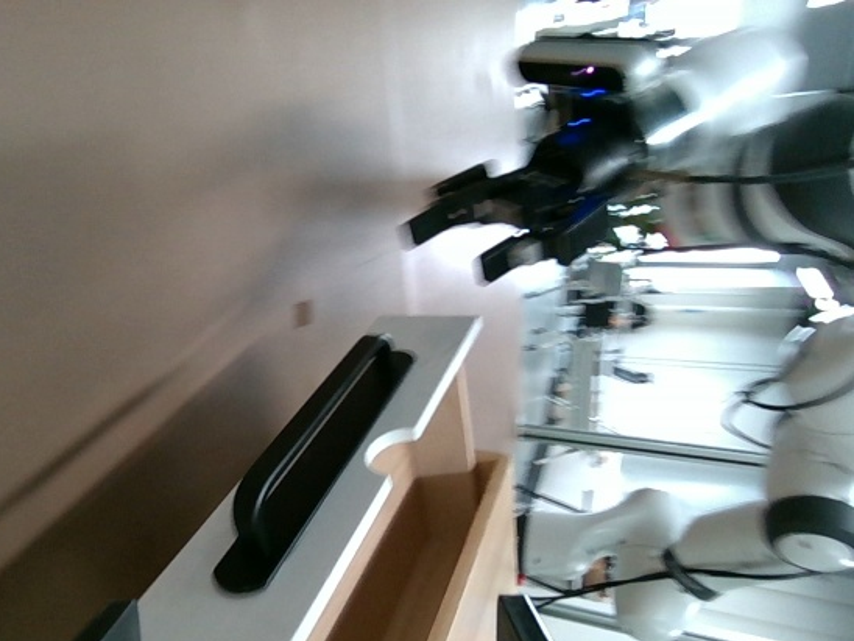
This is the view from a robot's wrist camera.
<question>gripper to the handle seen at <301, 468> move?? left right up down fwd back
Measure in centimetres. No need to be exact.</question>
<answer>left: 2 cm; up: 1 cm; forward: 14 cm</answer>
